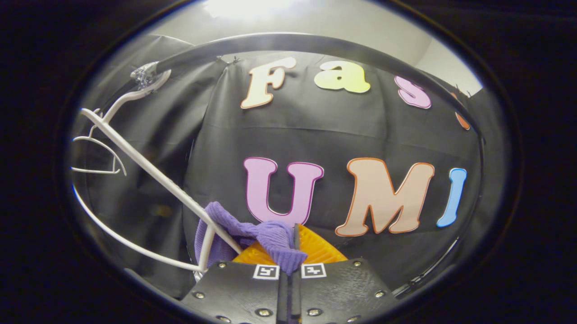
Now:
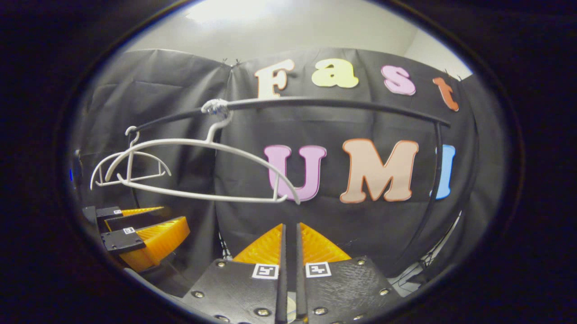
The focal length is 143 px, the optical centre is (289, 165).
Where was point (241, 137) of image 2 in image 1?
[220, 143]
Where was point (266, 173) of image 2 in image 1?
[243, 191]
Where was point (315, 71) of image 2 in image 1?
[320, 72]
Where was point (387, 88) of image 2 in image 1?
[401, 99]
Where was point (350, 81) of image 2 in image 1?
[360, 86]
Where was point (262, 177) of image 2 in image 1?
[238, 195]
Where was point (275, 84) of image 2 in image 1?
[269, 83]
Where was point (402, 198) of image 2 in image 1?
[408, 229]
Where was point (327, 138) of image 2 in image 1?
[327, 153]
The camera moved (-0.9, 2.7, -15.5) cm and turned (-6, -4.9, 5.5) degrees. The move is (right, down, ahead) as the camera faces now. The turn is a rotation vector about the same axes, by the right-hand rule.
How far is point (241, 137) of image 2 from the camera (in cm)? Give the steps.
In image 1: (220, 143)
Lens distortion: too large to triangulate
Depth ≈ 74.8 cm
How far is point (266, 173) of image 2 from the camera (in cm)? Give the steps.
In image 1: (243, 191)
Lens distortion: small
With the camera's turn undone = (243, 191) rotated by (6, 4.9, -5.5) degrees = (259, 179)
Parallax in x = 259 - 266 = -7 px, too small to triangulate
Depth ≈ 71.3 cm
